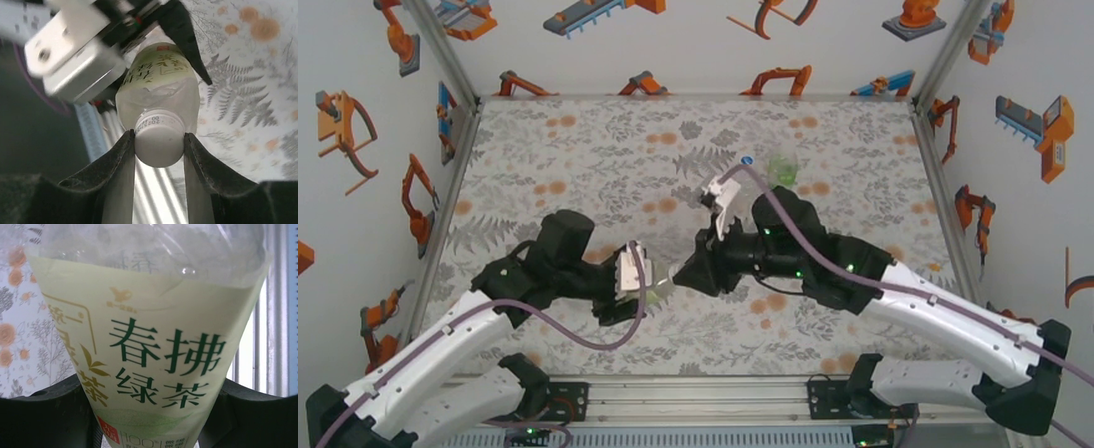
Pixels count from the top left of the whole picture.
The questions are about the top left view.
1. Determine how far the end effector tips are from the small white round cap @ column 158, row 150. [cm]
approx. 1 centimeter
